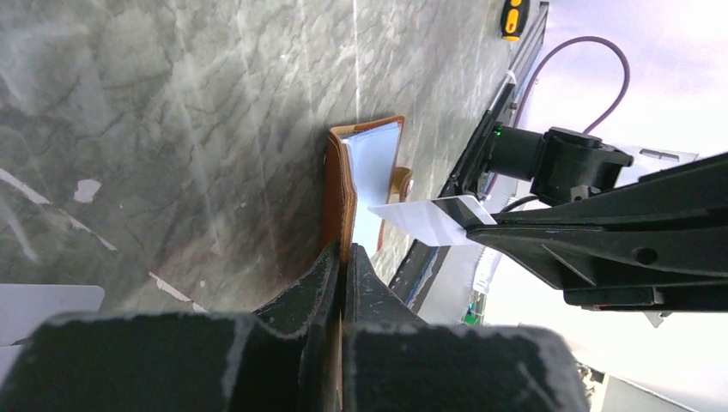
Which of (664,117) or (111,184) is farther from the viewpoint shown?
(664,117)

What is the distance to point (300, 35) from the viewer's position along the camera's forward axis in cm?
15.7

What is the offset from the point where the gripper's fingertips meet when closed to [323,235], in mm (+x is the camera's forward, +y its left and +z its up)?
(71, 17, 1)

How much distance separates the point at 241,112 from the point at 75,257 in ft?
0.240

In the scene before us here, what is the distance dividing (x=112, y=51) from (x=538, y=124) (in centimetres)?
81.6

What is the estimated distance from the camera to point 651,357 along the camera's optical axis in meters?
1.726

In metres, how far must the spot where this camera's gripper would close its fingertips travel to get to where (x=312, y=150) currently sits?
0.064

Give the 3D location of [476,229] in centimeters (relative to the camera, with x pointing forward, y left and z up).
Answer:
(20.1, -6.2, -1.2)

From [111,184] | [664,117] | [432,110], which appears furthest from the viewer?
[664,117]

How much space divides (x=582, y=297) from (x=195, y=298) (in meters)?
0.211

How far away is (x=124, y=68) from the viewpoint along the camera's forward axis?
0.339 feet

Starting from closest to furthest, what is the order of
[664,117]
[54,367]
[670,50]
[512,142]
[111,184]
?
1. [54,367]
2. [111,184]
3. [512,142]
4. [670,50]
5. [664,117]

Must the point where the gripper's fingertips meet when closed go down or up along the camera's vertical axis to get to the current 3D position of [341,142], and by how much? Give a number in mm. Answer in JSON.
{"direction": "up", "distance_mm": 50}

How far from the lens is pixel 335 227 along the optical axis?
0.208 metres

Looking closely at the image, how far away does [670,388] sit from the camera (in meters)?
1.871

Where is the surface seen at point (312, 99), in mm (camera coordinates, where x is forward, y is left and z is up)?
(176, 24, 51)

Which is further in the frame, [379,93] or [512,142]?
[512,142]

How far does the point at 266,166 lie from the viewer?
0.536 ft

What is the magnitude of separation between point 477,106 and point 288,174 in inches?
12.37

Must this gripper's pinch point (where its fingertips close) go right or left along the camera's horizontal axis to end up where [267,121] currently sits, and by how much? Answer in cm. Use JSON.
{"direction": "left", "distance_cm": 3.4}

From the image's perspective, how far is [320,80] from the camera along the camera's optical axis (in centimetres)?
17.7

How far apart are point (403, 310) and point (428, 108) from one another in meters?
0.247

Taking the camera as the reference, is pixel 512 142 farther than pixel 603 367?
No

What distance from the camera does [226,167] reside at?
14.5 centimetres

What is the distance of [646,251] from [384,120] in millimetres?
152

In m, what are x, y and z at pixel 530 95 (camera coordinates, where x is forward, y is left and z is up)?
(0.722, -0.329, 0.221)

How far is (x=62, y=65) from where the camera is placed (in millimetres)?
91
